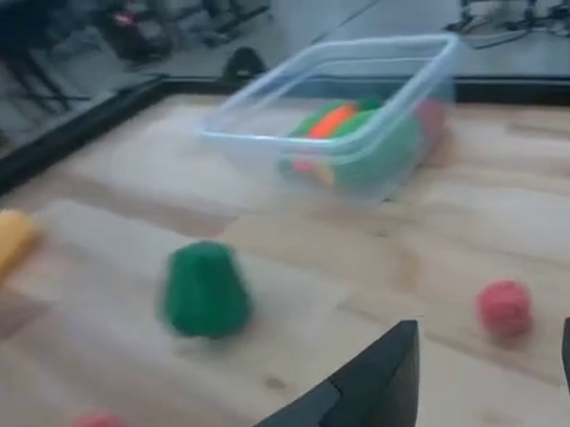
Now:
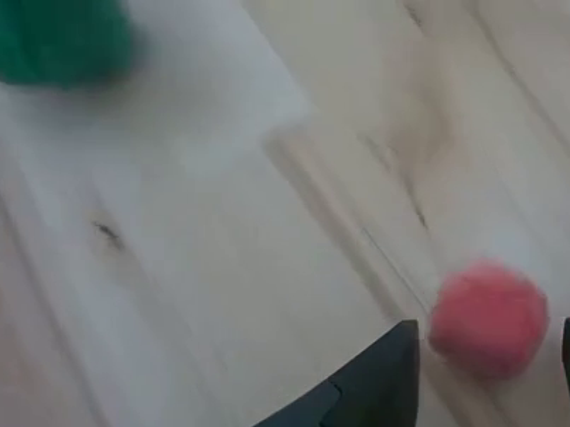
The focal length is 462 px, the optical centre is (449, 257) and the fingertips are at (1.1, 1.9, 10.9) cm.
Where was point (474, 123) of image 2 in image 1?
[428, 253]
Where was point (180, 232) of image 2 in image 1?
[313, 362]
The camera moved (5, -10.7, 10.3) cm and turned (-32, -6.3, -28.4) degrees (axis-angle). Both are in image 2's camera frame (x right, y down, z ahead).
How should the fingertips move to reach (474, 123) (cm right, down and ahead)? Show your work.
In image 1: (428, 253)
Lens distortion: small
With the camera's turn undone = (428, 253) rotated by (32, 6.3, 28.4) degrees = (557, -23)
Disparity in y = -23 - 123 = -146 px
Pixels from centre = -23 - 257 = -280 px
Depth = (focal length * move down - pixels from centre * move ahead) / disparity = (462 * (-10.7) - (-280) * 10.3) / (-146) = (-4943.4 - (-2884)) / (-146) = -2059.4 / (-146) = 14.1 cm
Right of the camera = (x - centre x) * depth / focal length = (474 - 449) * 14.1 / 462 = 0.8 cm
Down from the camera = (y - centre y) * depth / focal length = (123 - 257) * 14.1 / 462 = -4.1 cm
From the fingertips = (right, down, depth) - fingertips = (0.8, -4.1, 14.1) - (1.1, 1.9, 10.9) = (-0.3, -6.0, 3.2) cm
Would closing now pinch that exact spot? no
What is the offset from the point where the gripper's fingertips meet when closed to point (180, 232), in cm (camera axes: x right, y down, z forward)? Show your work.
In image 1: (313, 362)
Lens distortion: small
With the camera's turn undone = (313, 362) rotated by (32, 6.3, 28.4) degrees = (390, 37)
Disparity in x = 390 - 180 = 210 px
Pixels from centre = 390 - 449 = -59 px
Depth = (focal length * move right - pixels from centre * move ahead) / disparity = (462 * 5 - (-59) * 10.3) / 210 = (2310 - (-607.7)) / 210 = 2917.7 / 210 = 13.9 cm
Right of the camera = (x - centre x) * depth / focal length = (180 - 449) * 13.9 / 462 = -8.1 cm
Down from the camera = (y - centre y) * depth / focal length = (232 - 257) * 13.9 / 462 = -0.8 cm
From the fingertips = (right, down, depth) - fingertips = (-8.1, -0.8, 13.9) - (1.1, 1.9, 10.9) = (-9.2, -2.7, 3.0) cm
Would closing now pinch that exact spot? no
